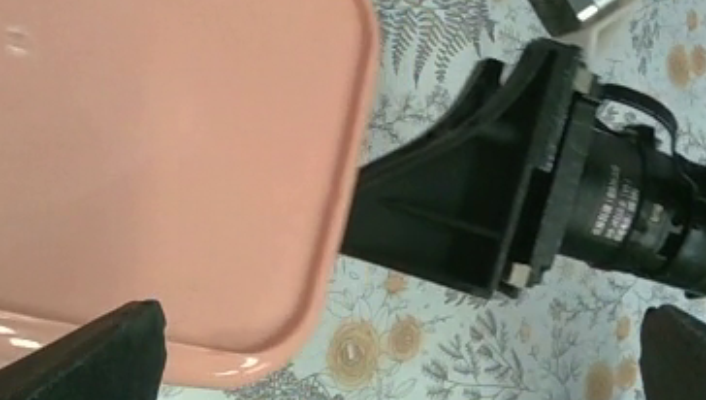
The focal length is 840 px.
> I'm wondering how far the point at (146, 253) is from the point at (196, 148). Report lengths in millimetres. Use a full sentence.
The segment joining the point at (196, 148) and the point at (146, 253) has a length of 34 millimetres.
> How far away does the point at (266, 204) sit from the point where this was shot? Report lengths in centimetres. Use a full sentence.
The camera sees the point at (266, 204) at a depth of 26.5 centimetres.
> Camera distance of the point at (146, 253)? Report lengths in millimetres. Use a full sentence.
The distance from the camera to the point at (146, 253) is 240 millimetres.
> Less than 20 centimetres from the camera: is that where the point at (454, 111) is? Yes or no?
no
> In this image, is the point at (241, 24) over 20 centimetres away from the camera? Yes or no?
yes
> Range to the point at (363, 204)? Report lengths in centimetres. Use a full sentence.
Along the camera's viewing axis, the point at (363, 204) is 31.9 centimetres out.
